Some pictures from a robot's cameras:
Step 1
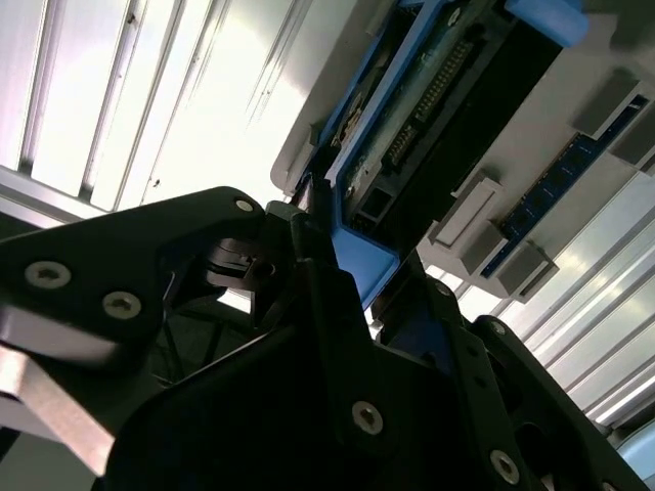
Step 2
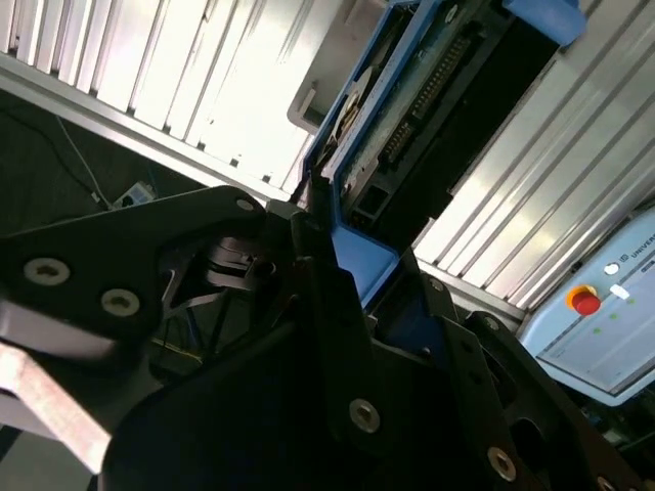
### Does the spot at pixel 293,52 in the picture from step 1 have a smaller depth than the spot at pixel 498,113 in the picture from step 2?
no

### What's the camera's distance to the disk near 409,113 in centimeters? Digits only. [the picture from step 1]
10.7

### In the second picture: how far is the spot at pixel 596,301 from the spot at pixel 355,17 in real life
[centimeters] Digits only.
42.7

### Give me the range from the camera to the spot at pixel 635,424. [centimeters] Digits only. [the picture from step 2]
179.8

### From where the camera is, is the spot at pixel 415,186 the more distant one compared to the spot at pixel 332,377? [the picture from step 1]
yes

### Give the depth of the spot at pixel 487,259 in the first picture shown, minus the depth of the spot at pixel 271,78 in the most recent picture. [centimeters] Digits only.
-14.5

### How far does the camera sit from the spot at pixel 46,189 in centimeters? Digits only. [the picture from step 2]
134.5

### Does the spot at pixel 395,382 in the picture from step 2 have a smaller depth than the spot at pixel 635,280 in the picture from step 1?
yes

